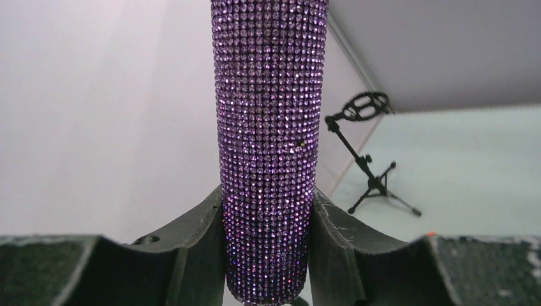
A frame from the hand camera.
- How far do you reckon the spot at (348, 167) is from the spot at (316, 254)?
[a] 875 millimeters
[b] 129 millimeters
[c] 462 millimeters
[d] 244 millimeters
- [a]
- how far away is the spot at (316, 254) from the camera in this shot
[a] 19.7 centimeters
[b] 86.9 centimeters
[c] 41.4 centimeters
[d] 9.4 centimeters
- [d]
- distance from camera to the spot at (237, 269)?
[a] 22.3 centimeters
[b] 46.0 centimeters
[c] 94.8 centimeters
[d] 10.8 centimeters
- [d]
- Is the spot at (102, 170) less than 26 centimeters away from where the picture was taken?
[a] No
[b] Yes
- [a]
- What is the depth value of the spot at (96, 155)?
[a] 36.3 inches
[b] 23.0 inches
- [b]
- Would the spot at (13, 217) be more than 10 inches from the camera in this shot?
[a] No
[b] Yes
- [b]
